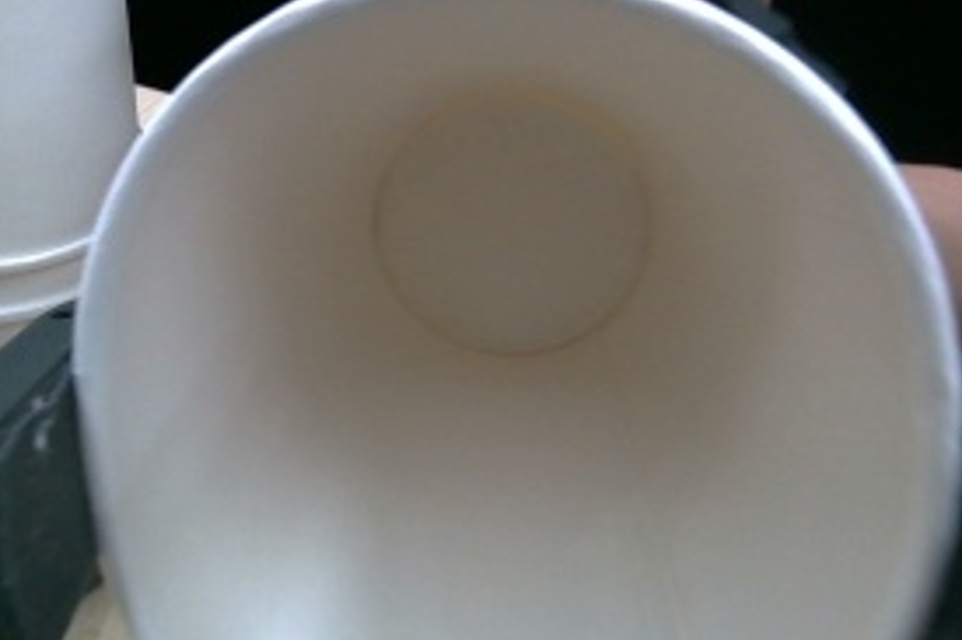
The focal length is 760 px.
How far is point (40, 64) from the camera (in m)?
0.157
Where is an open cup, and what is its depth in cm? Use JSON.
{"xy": [515, 382], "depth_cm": 15.3}
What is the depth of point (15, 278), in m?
0.173
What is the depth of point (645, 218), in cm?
13.5
